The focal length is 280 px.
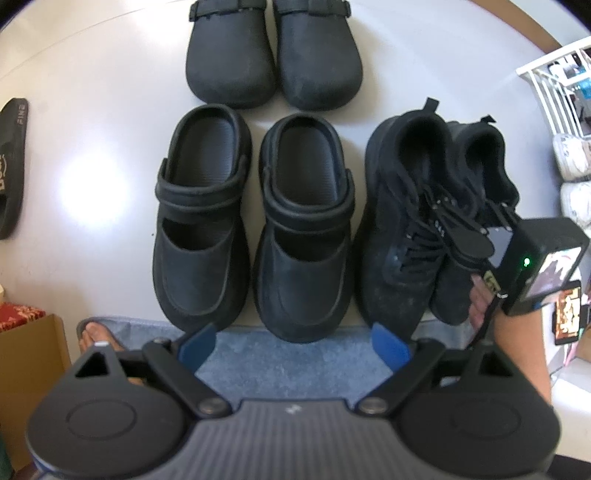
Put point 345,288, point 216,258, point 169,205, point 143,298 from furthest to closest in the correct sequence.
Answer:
point 143,298, point 345,288, point 216,258, point 169,205

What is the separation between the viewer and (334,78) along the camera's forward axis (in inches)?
10.73

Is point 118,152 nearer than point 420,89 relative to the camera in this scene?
Yes

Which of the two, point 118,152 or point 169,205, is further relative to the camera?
point 118,152

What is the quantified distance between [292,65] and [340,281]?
0.862 ft

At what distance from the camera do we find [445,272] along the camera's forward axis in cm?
31.4

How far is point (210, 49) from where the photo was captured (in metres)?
0.251

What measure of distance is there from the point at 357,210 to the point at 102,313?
1.259ft

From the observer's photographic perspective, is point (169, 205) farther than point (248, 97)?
No

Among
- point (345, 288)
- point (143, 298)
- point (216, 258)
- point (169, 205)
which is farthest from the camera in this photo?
point (143, 298)

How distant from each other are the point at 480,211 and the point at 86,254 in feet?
1.678

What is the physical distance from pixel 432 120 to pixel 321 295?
228 mm

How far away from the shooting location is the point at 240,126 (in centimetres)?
26.7

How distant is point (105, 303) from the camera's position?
0.316 meters

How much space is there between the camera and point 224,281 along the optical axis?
0.261m

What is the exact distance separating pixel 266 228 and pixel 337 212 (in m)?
0.079

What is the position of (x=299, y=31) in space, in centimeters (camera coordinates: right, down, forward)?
(0.7, -28.2, 25.1)

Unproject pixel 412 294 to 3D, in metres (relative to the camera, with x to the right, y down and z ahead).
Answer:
(0.140, 0.041, 0.298)

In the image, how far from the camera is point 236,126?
264 millimetres

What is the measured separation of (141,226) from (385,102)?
1.267 feet

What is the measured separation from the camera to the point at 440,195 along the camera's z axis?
0.273m

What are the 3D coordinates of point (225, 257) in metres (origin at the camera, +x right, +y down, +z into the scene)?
(-0.065, -0.002, 0.258)

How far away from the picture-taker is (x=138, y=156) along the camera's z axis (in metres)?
0.309
